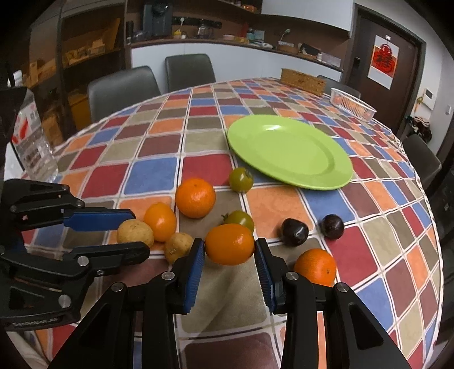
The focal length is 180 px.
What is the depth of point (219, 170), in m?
0.23
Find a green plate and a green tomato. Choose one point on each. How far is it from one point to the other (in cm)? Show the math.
Green plate: pixel (289, 150), depth: about 27.2 cm
Green tomato: pixel (238, 217), depth: about 15.1 cm
Difference in the image plane: about 13.0 cm
Depth difference = 27.2 - 15.1 = 12.1 cm
Distance = sqrt(difference in the image plane^2 + depth difference^2) = sqrt(13.0^2 + 12.1^2) = 17.8 cm
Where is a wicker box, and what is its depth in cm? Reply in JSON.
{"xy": [294, 78], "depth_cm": 74.7}
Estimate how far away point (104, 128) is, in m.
0.32
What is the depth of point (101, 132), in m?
0.30
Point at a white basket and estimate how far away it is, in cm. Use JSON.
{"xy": [342, 100], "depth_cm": 60.9}
